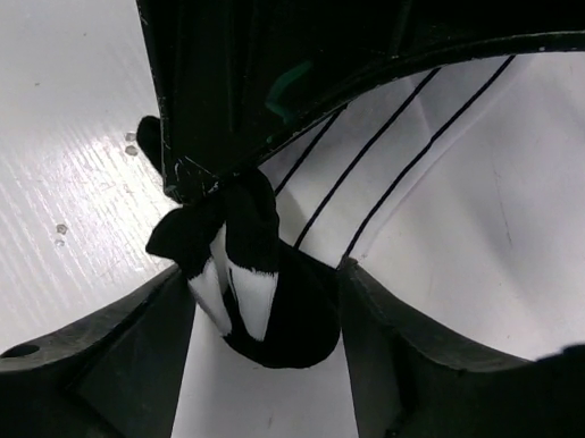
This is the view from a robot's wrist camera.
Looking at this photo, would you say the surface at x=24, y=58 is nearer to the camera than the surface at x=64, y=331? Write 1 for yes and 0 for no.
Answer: 0
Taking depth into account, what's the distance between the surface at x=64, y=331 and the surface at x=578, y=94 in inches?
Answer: around 7.5 in
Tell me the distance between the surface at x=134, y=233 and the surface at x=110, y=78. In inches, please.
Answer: around 2.3 in
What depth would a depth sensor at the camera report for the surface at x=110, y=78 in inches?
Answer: around 6.5 in
